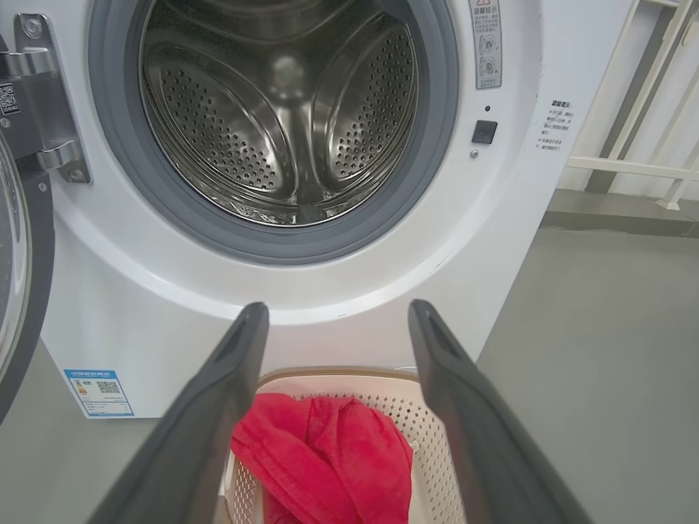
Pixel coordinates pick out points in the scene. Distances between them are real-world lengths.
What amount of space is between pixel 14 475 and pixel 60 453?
0.174 feet

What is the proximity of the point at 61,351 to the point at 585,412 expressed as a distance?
3.040 ft

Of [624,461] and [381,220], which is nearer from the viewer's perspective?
[381,220]

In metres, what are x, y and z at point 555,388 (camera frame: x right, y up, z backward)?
(0.442, -0.273, -0.744)

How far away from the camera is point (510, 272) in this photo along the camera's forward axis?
412mm

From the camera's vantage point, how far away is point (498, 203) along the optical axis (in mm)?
375

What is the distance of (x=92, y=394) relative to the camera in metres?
0.467

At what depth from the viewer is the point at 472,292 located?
1.409 ft

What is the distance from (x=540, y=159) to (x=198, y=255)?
37.8 centimetres

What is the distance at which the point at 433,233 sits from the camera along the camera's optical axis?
0.408 m

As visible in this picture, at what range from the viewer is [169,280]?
413 millimetres

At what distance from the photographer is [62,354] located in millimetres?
424

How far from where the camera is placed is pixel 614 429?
0.688 meters

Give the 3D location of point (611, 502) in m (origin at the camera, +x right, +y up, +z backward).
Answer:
(0.437, -0.399, -0.552)

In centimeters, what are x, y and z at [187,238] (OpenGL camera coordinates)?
(-18.1, 2.7, -38.8)

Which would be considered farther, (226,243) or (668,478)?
(668,478)

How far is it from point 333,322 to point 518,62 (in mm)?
337

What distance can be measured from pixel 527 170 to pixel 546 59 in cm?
9.8

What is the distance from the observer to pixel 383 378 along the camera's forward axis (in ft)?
1.613

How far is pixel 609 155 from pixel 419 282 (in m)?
1.286
